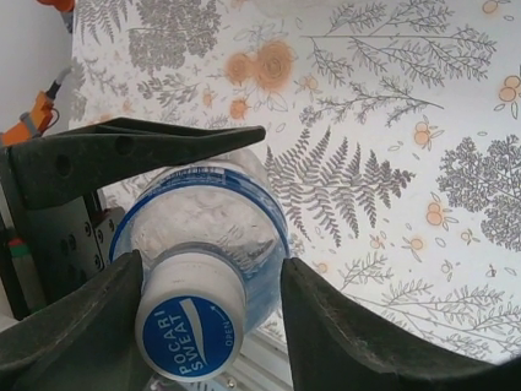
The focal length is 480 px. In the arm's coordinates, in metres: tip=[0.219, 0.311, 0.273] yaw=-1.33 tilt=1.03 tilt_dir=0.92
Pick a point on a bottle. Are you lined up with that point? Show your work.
Bottle: at (206, 224)
Spot straight below the gripper: (488, 196)
Gap right in the picture ~ -0.008 m
Gap up in the picture ~ 0.011 m, after correcting for the viewing angle (in raw pixels, the point is below the landing spot)
Picture right, in the arm's axes = (cos(yaw), sin(yaw)) = (cos(-1.33), sin(-1.33)) = (0.238, -0.971)
Picture up, in the arm's axes = (-sin(yaw), cos(yaw)) = (0.971, 0.238)
Move = gap right * picture right + gap up * picture up = -0.008 * (0.238, -0.971) + 0.011 * (0.971, 0.238) = (0.009, 0.010) m
Goal = tip + move = (0.219, 0.311) + (0.009, 0.010) = (0.228, 0.321) m
Length of the move = sqrt(0.009**2 + 0.010**2) = 0.013 m
Lined up (within 0.02 m)? 0.013 < 0.02, so yes
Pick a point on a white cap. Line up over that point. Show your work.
White cap: at (193, 307)
Spot straight below the gripper: (488, 196)
Gap right in the picture ~ 0.015 m, after correcting for the viewing angle (in raw pixels, the point is left of the landing spot)
Gap up in the picture ~ -0.005 m
Picture right, in the arm's axes = (cos(yaw), sin(yaw)) = (cos(-1.33), sin(-1.33)) = (0.238, -0.971)
Picture up, in the arm's axes = (-sin(yaw), cos(yaw)) = (0.971, 0.238)
Move = gap right * picture right + gap up * picture up = 0.015 * (0.238, -0.971) + (-0.005) * (0.971, 0.238) = (-0.001, -0.016) m
Goal = tip + move = (0.219, 0.311) + (-0.001, -0.016) = (0.218, 0.295) m
Length of the move = sqrt((-0.001)**2 + (-0.016)**2) = 0.016 m
Lined up to begin with (within 0.02 m)? 0.016 < 0.02, so yes
